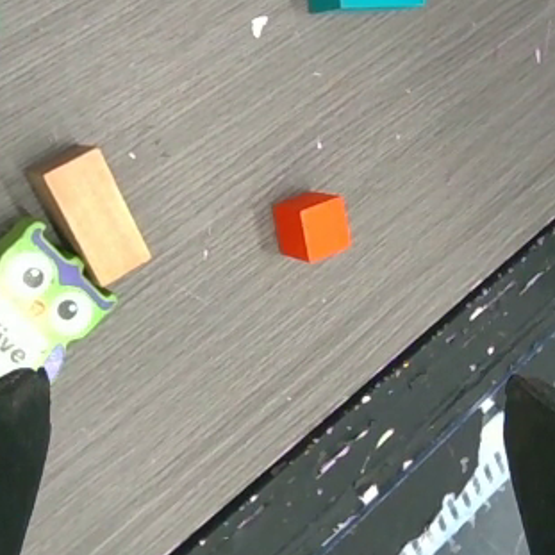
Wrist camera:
- If a pointer landed on the red block at pixel column 311, row 225 when it was meant for the brown block at pixel column 90, row 211, which direction would correct it, left or right?
- Left.
- If the red block at pixel column 311, row 225 rolls and bumps the brown block at pixel column 90, row 211, does the brown block at pixel column 90, row 211 get pushed right or left as the camera sees it?
- Left.
